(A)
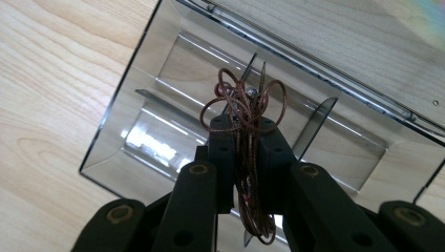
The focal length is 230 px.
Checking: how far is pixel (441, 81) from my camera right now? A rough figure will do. Around 16 centimetres
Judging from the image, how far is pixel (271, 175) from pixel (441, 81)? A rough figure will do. Around 17 centimetres
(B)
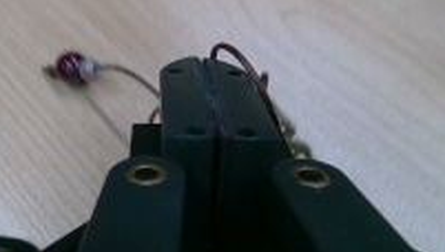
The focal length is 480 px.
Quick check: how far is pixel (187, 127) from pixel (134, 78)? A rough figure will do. Around 7 centimetres
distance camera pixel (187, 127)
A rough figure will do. Around 8 centimetres
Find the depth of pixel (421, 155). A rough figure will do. Around 13 centimetres
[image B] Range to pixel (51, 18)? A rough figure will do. Around 15 centimetres
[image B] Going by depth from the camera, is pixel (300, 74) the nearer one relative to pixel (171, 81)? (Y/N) N
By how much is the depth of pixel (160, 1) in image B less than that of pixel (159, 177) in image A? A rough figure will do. 3 centimetres
